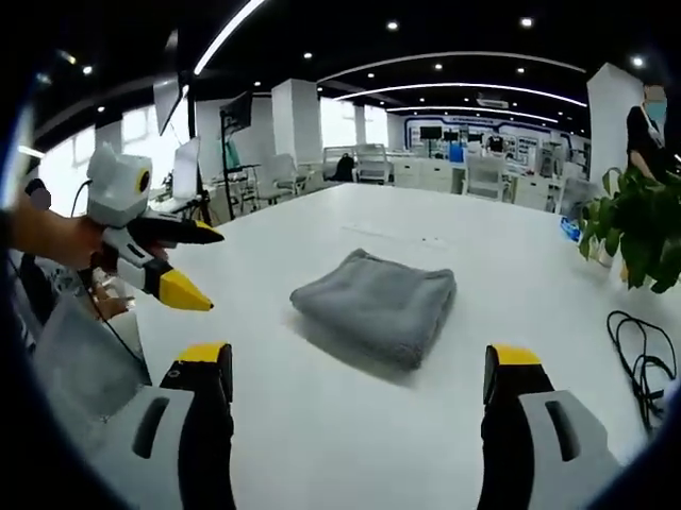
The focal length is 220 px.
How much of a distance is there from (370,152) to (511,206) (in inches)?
106.88

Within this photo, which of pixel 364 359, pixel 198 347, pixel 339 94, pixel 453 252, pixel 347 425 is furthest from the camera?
pixel 339 94

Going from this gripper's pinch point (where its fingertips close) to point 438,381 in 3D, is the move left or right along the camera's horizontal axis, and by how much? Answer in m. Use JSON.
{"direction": "right", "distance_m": 0.084}

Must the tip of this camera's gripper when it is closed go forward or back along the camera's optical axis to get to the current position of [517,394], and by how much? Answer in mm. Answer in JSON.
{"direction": "back", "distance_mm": 78}

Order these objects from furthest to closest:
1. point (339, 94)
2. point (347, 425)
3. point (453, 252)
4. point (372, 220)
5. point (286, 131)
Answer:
point (339, 94), point (286, 131), point (372, 220), point (453, 252), point (347, 425)

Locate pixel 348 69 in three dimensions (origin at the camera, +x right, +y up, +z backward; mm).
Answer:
(-75, 3962, -3795)

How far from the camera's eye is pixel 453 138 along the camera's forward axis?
17.064 feet

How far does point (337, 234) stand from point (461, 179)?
265.5 cm

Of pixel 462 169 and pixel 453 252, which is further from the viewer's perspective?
pixel 462 169

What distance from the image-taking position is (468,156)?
94.20 inches

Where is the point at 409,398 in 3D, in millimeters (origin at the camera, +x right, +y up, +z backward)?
(59, -156, -188)

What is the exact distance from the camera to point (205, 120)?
11.472ft

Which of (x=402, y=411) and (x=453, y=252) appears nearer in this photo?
(x=402, y=411)

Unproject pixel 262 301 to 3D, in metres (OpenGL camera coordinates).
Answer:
(-0.154, -0.091, -0.357)

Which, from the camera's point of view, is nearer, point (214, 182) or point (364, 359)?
point (364, 359)

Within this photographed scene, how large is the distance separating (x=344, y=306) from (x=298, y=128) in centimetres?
499.5

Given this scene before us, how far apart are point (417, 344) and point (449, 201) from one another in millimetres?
793

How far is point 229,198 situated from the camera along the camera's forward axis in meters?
1.887

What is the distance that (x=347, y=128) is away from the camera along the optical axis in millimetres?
6026

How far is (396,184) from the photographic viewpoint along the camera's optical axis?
121.87 inches

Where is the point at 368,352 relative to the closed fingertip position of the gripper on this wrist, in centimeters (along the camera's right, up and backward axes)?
(0.8, -6.4, -11.1)

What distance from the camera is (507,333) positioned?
242mm

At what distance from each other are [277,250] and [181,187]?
0.673 metres

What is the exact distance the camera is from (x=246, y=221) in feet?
2.584

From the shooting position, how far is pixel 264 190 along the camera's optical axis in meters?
3.470

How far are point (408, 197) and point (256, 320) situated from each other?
0.836 m

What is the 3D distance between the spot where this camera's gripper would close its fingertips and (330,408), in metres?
0.127
